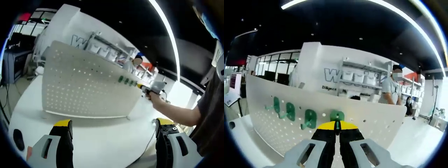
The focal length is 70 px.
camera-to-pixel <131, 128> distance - 533 mm.
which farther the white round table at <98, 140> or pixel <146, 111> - Pixel <146, 111>.
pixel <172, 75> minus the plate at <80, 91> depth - 3688 mm.
